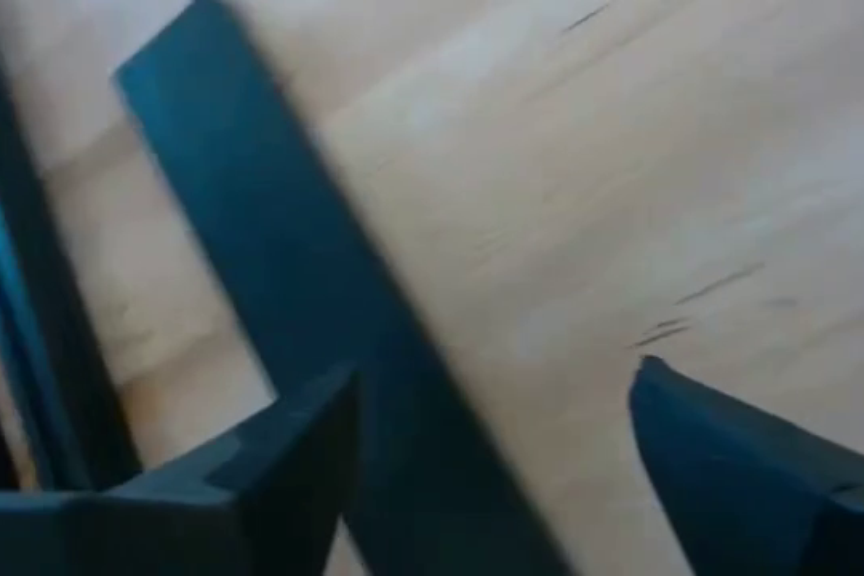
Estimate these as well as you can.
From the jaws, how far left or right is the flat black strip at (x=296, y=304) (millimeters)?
57 mm left
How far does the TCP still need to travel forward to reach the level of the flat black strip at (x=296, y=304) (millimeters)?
58 mm
